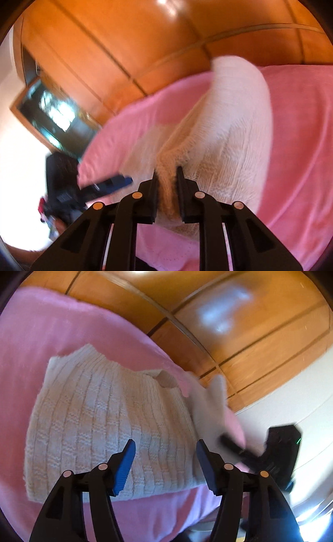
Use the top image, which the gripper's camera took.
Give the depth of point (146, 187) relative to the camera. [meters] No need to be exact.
about 0.09 m
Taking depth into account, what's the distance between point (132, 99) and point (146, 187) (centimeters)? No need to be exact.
about 66 cm
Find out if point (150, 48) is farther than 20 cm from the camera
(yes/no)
yes
